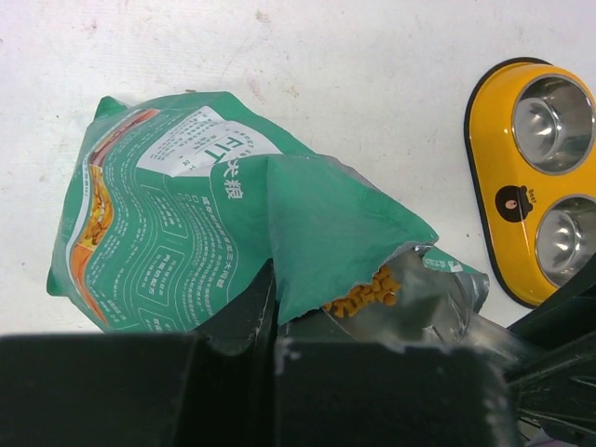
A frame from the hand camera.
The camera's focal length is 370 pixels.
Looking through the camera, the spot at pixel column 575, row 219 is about 21 inches away.
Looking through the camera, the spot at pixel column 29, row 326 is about 16 inches away.
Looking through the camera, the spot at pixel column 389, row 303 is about 6 inches away.
